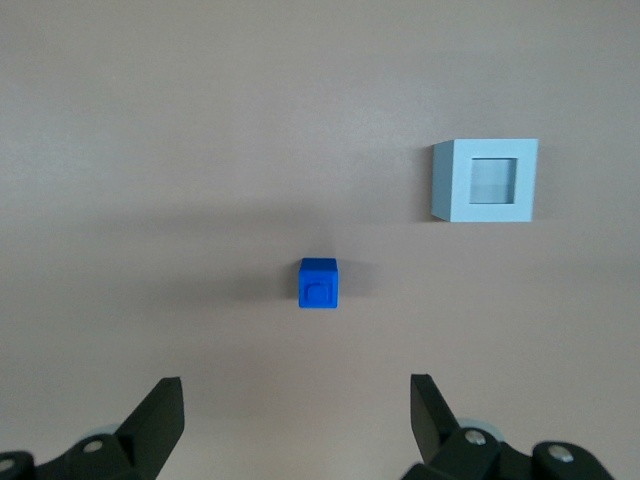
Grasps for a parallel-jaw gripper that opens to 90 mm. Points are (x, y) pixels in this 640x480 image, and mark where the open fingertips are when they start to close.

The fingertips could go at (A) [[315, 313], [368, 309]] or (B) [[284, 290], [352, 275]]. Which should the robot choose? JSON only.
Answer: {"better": "B", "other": "slips"}

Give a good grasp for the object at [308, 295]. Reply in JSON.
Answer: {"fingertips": [[291, 284], [345, 284]]}

